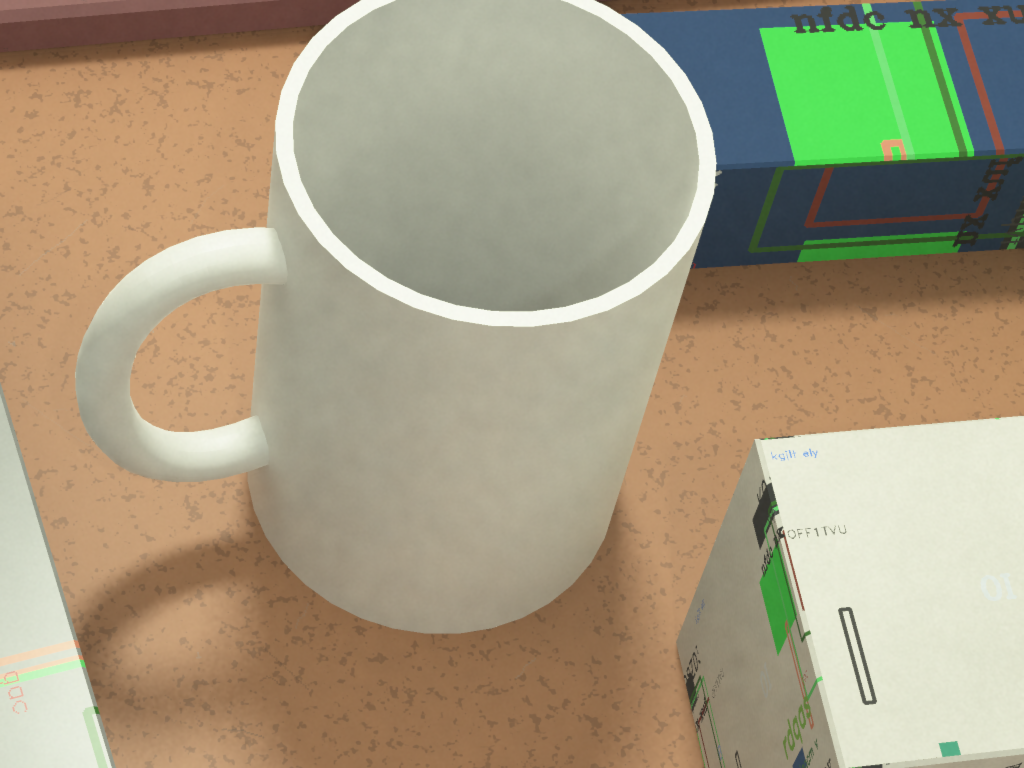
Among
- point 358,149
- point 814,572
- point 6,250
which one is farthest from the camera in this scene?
point 6,250

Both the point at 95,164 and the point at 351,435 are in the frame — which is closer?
the point at 351,435

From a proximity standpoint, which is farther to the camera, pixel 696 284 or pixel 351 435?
pixel 696 284

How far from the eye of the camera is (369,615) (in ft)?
1.771

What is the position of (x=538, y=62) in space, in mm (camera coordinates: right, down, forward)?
(5, -60, 505)

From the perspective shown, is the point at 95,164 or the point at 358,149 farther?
the point at 95,164

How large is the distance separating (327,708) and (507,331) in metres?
0.114

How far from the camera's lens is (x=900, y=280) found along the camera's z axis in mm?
605

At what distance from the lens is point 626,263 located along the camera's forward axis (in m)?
0.527

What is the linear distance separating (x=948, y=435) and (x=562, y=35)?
0.335ft

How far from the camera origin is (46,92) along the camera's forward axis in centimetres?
60.3

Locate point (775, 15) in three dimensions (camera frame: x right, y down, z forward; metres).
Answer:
(0.058, -0.081, 0.592)

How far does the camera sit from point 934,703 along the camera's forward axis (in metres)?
0.455

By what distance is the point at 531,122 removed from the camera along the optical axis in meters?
0.520

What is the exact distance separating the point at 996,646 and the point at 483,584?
110mm

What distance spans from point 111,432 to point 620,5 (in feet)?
0.652

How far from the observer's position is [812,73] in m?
0.585

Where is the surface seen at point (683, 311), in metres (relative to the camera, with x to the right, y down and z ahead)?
(0.038, -0.016, 0.593)

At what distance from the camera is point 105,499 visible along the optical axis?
549mm

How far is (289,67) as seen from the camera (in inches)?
24.26

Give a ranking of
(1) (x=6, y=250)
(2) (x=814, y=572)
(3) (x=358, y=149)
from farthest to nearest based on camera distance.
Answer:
1. (1) (x=6, y=250)
2. (3) (x=358, y=149)
3. (2) (x=814, y=572)

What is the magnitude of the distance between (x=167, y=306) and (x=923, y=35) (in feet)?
0.677

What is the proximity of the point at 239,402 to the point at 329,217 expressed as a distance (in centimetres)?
5.6
